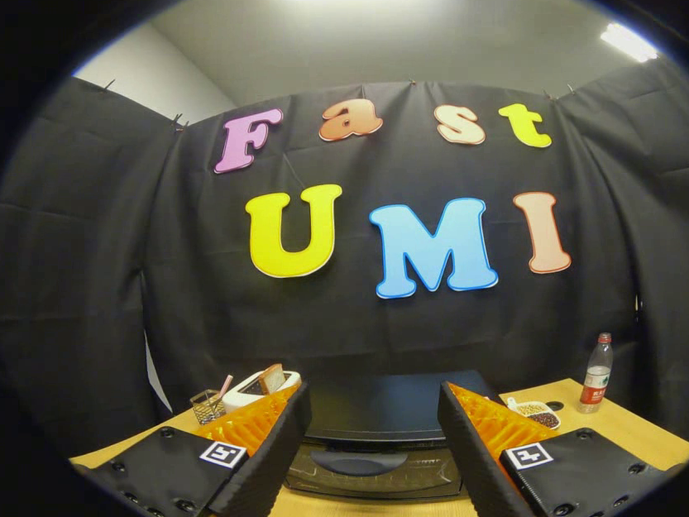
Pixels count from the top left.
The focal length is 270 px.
For this image, determine the depth of the door handle at (359, 462). (in inches) Just the number. 8.2
Check: the spot at pixel (324, 325) nearer than 20 inches to camera? no
How far is the toaster oven at (380, 438) from where the picture was taken, in inches? Just the number. 9.3
Next: the spot at pixel (575, 180) or the spot at pixel (538, 368), which is closer to the camera? spot at pixel (538, 368)
Depth reading at the spot at pixel (471, 184), in inches? Just the number. 31.0
I'm wondering how far the spot at pixel (458, 128) is from the door handle at (359, 462). (in inches) Just the number. 45.0
